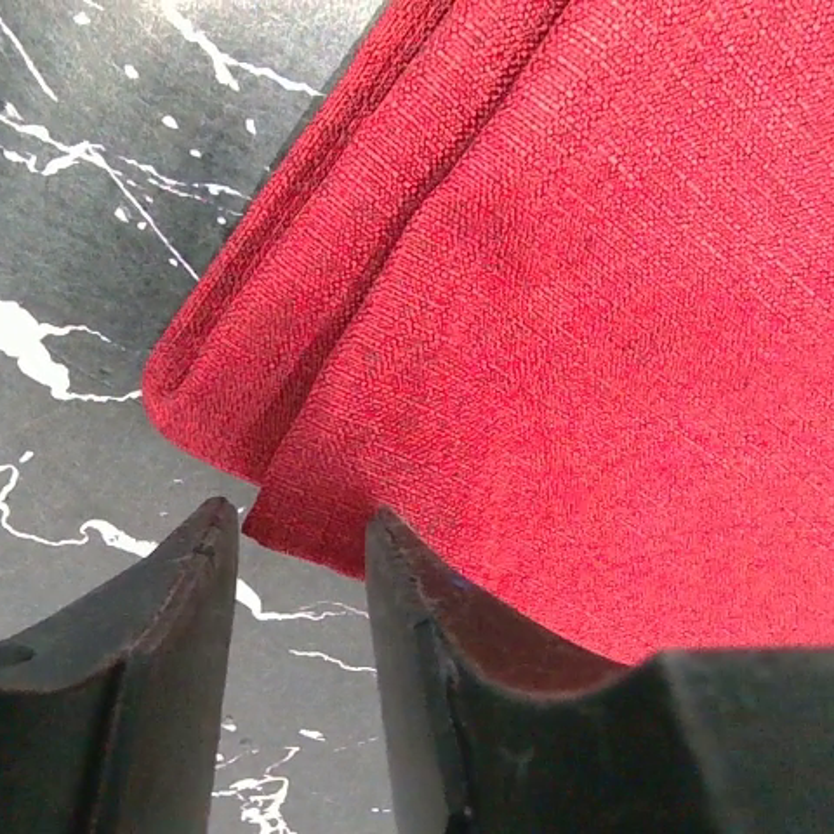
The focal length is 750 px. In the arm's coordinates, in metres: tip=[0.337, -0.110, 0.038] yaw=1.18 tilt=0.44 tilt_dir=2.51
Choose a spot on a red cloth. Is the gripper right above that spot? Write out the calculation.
Red cloth: pixel (622, 304)
Where the gripper would land: (294, 497)
Gap right in the image ≈ 0.068 m
Gap up in the image ≈ 0.037 m
Image right, in the arm's axes = (cos(yaw), sin(yaw)) = (cos(1.18), sin(1.18)) = (0.381, 0.925)
Image up, in the arm's axes = (-sin(yaw), cos(yaw)) = (-0.925, 0.381)
Move = gap right × image right + gap up × image up = 0.068 × (0.381, 0.925) + 0.037 × (-0.925, 0.381) = (-0.008, 0.077) m
New position = tip + move = (0.337, -0.110) + (-0.008, 0.077) = (0.329, -0.033) m
Length of the move = √((-0.008)² + 0.077²) = 0.077 m
Lined up (within 0.02 m)? 0.077 ≥ 0.02, so no
